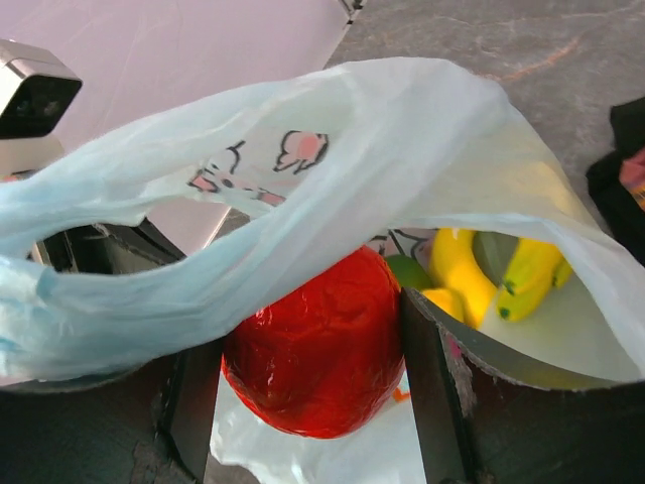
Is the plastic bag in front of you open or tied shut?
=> The plastic bag is open.
Determine the distance from the yellow bananas near (524, 266) to the round red fruit near (307, 344).
=> ~18.4 centimeters
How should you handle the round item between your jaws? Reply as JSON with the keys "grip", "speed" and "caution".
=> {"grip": "gentle but secure", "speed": "slow", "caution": "avoid snagging the plastic bag"}
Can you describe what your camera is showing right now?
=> My dark gripper jaws are around a shiny, round red object beside a pale plastic bag with a cartoon print. Inside the bag I can see yellow banana-shaped items and something green. A grey, stone-like surface is visible behind the bag.
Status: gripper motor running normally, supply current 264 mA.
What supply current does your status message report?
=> 264 mA
